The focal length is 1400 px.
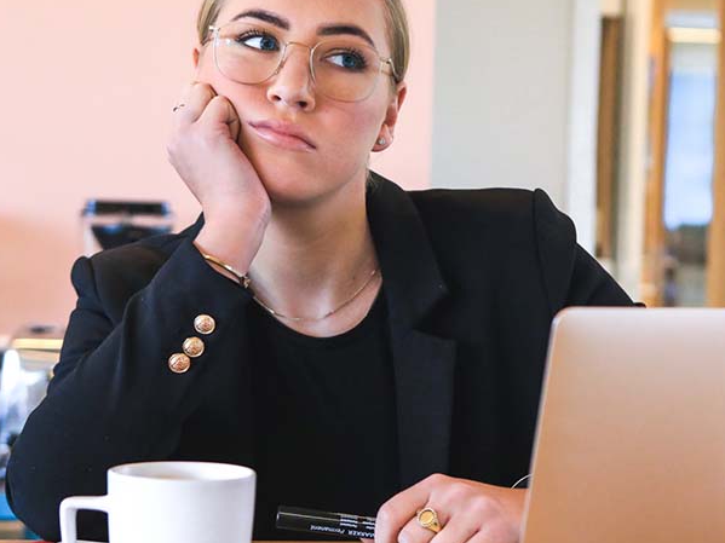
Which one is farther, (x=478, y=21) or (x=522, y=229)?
(x=478, y=21)

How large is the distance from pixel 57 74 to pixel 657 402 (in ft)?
6.00

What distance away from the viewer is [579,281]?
5.09 ft

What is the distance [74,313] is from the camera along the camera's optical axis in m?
1.37

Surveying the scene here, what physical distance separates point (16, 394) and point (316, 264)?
737 millimetres

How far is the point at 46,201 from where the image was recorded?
8.05ft

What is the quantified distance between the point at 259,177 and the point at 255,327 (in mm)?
168

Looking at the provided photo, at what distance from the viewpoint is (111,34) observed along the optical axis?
8.04ft

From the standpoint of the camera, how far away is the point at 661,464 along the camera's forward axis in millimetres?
818

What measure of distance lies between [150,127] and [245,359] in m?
1.17

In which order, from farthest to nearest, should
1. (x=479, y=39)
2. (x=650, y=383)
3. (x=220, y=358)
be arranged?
(x=479, y=39)
(x=220, y=358)
(x=650, y=383)

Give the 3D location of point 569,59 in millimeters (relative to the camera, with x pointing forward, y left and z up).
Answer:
(3144, -465, 476)

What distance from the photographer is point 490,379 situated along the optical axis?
145cm

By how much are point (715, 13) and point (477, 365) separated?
3445 millimetres

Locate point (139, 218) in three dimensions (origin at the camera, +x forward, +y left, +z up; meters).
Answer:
(2.39, 0.38, 0.09)

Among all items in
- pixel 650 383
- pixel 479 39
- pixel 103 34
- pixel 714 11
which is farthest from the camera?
pixel 714 11

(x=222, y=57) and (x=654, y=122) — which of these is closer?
(x=222, y=57)

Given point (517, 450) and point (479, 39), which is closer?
point (517, 450)

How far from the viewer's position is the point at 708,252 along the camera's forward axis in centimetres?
472

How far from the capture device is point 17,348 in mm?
2010

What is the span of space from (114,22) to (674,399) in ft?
5.99

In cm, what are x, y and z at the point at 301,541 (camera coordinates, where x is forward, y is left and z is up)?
(120, 5, -23)

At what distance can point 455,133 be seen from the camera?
313 centimetres
